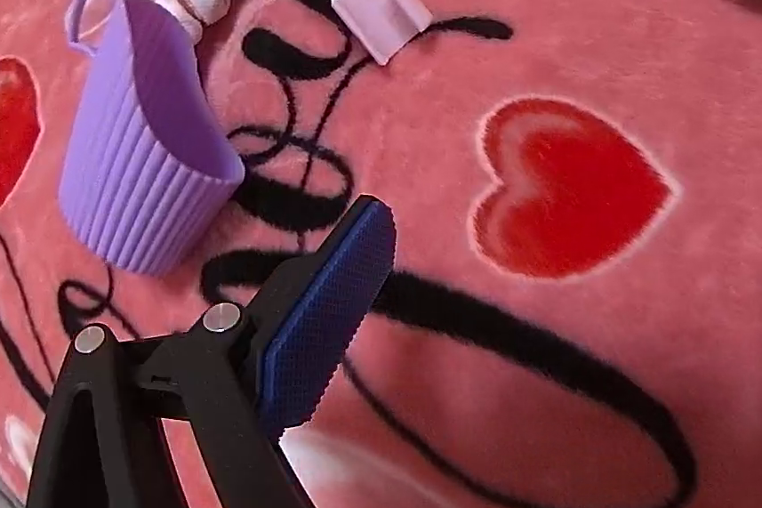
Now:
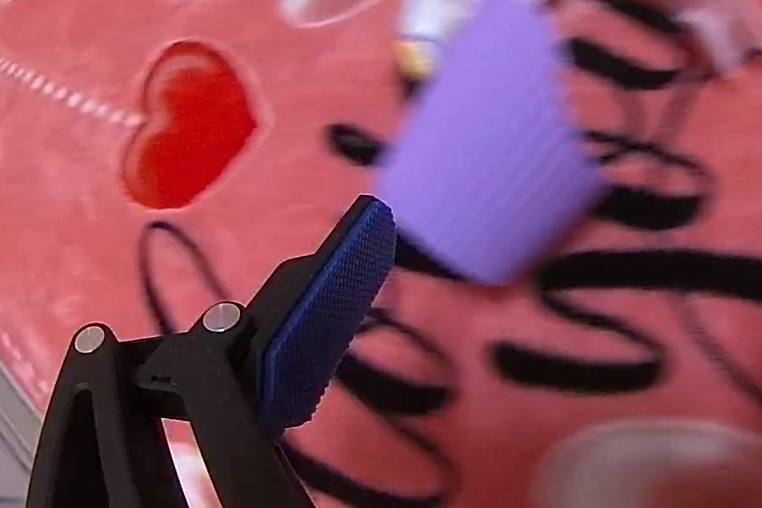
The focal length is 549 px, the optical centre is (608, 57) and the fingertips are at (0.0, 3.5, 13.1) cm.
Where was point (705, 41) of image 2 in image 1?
[354, 23]
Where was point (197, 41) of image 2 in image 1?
[12, 57]
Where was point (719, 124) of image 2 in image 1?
[370, 114]
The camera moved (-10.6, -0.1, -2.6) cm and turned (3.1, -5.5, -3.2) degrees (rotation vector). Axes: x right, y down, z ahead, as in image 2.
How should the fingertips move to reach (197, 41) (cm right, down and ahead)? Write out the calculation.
In image 1: (12, 57)
Lens distortion: too large to triangulate
Depth ≈ 21.9 cm
Right of the camera ≈ -20.7 cm
Down from the camera ≈ -0.8 cm
Offset = (right, down, depth) - fingertips = (-20.7, -0.8, 21.9) - (0.0, 3.5, 13.1) = (-20.7, -4.3, 8.8) cm
Would closing now pinch that exact spot? no
